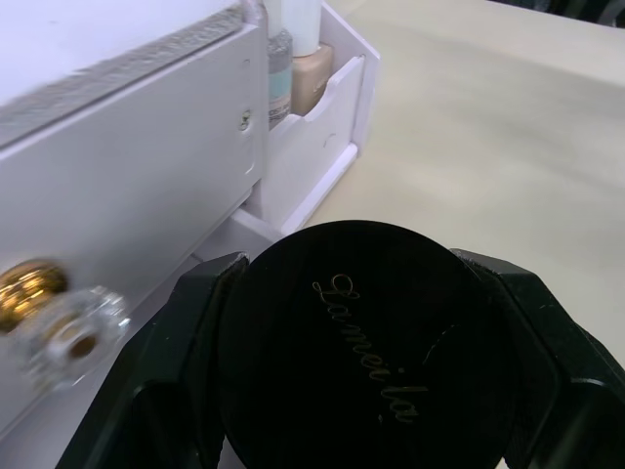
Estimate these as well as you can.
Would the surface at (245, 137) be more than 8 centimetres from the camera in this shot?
Yes

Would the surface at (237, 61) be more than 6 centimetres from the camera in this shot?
Yes

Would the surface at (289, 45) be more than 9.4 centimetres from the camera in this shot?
Yes

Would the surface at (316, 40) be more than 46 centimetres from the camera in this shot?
No

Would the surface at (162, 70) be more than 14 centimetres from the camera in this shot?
No

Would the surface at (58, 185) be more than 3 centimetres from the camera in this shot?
Yes

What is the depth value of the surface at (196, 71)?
8.6 centimetres

